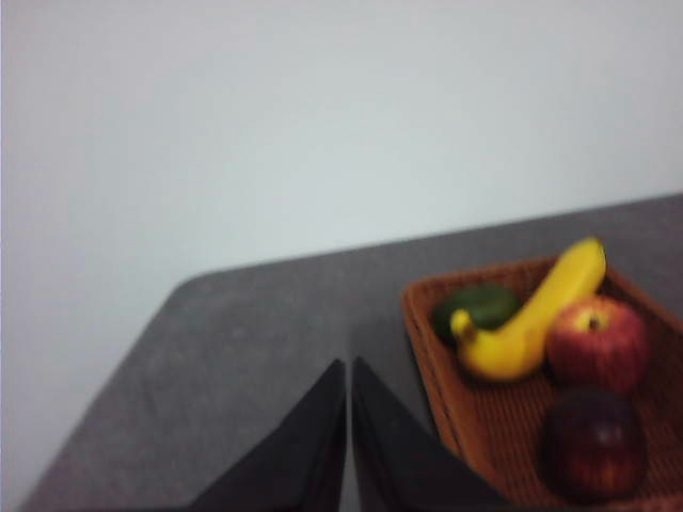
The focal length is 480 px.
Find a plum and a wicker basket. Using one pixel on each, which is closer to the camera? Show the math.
Plum: pixel (594, 445), depth ≈ 26.9 cm
Wicker basket: pixel (480, 426), depth ≈ 36.1 cm
Comparison: 26.9 < 36.1
Answer: plum
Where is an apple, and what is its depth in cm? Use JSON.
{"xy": [599, 345], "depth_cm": 33.5}
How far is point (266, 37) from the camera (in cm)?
64.1
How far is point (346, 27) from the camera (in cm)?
64.3
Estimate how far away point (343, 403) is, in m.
0.102
